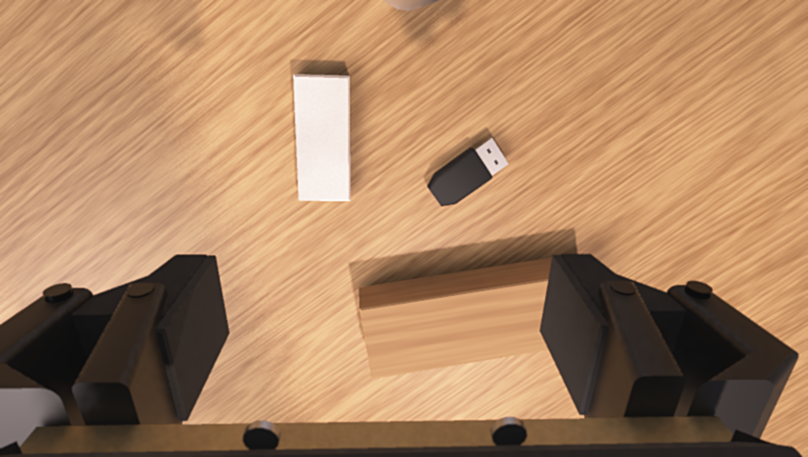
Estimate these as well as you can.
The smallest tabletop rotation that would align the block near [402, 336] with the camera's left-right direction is 7 degrees.
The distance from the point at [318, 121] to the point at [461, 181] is 6.5 cm.
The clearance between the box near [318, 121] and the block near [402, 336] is 4.5 cm.
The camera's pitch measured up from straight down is 21 degrees.
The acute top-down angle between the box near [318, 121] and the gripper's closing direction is 89 degrees.
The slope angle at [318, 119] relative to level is 0 degrees.
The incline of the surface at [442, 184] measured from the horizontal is 6 degrees.
